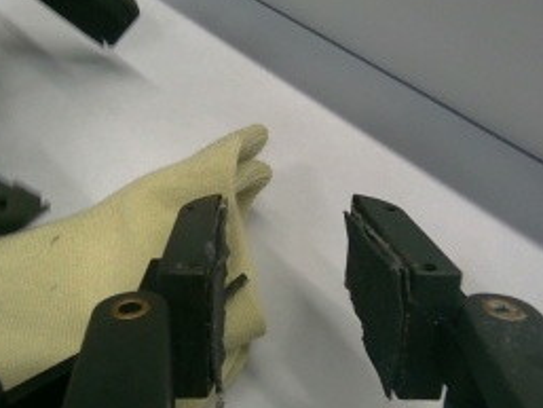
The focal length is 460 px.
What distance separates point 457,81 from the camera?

Roughly 6.1 in.

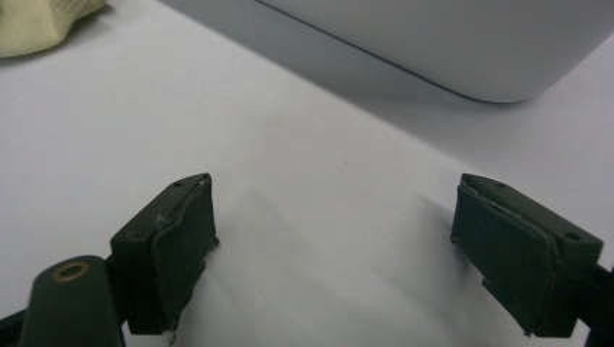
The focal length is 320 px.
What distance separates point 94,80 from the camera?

Roughly 5.4 in.

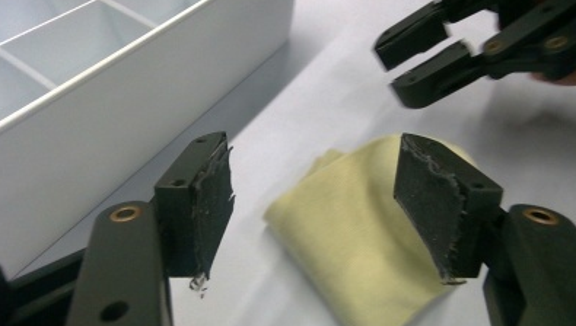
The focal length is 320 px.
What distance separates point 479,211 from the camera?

Roughly 2.9 in.

